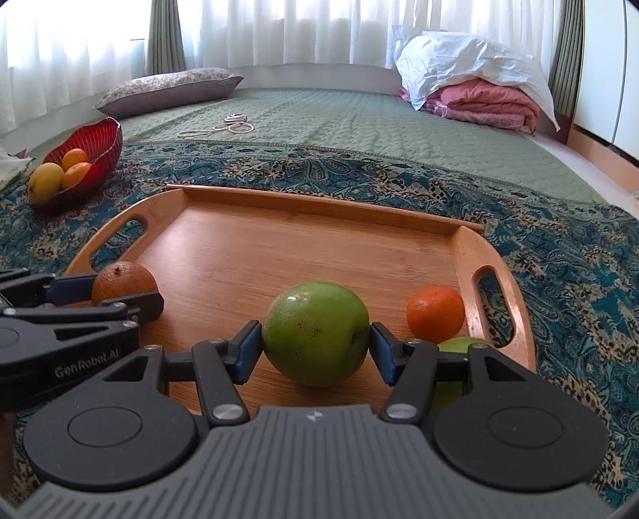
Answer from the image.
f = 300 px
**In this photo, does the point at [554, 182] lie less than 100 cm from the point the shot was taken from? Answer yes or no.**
Yes.

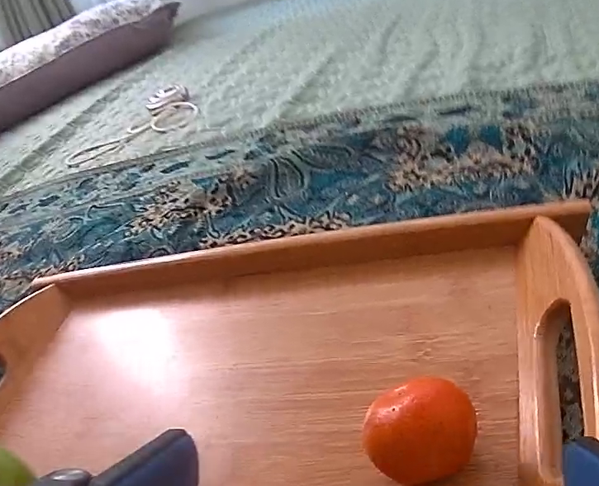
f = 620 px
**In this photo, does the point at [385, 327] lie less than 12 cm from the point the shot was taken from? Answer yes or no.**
No.

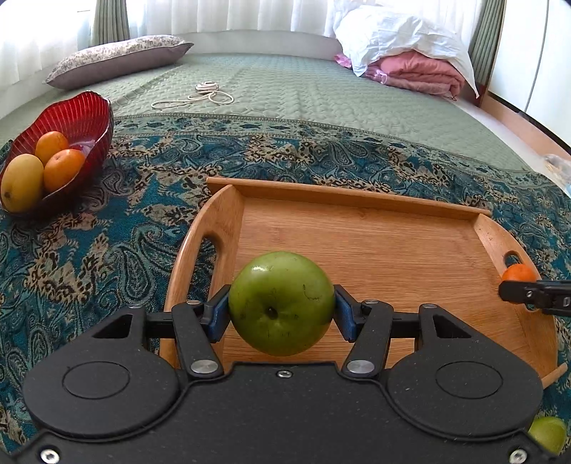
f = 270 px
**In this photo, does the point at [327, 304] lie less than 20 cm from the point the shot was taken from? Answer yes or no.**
Yes.

